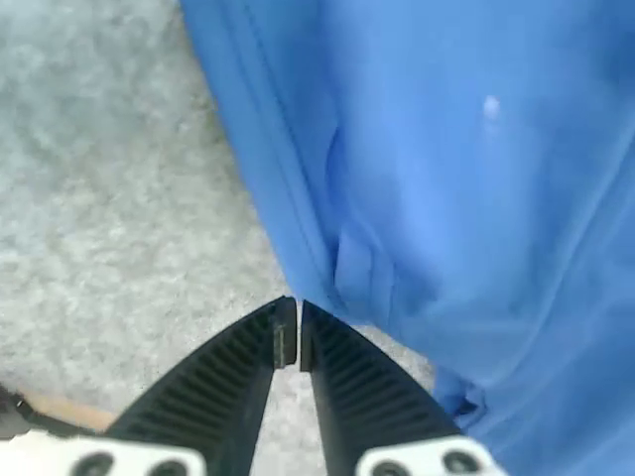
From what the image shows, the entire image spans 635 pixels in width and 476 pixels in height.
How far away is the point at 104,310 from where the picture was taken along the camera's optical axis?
174 millimetres

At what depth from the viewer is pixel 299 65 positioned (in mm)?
110

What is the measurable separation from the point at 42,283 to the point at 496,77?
16.5cm

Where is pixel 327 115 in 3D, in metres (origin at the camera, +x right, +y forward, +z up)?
(0.000, 0.116, 0.032)

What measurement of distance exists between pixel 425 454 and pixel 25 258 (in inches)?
5.86

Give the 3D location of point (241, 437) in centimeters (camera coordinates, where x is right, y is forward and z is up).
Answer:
(-1.7, 8.8, -3.9)

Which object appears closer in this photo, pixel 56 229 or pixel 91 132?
pixel 91 132

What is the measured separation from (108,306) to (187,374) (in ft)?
0.312

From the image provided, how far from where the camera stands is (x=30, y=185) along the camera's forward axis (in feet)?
0.454

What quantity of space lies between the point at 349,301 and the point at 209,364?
5.6 cm

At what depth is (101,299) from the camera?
0.561ft

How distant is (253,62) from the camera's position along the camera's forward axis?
110 mm

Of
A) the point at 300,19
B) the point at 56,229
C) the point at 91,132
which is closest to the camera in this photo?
the point at 300,19

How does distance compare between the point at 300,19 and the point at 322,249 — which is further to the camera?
the point at 322,249

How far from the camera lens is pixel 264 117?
0.382 feet

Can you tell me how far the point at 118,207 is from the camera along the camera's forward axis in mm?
145

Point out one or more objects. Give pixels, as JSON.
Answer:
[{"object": "blue shirt", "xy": [475, 199]}]

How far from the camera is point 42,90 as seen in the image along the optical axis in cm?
12.1
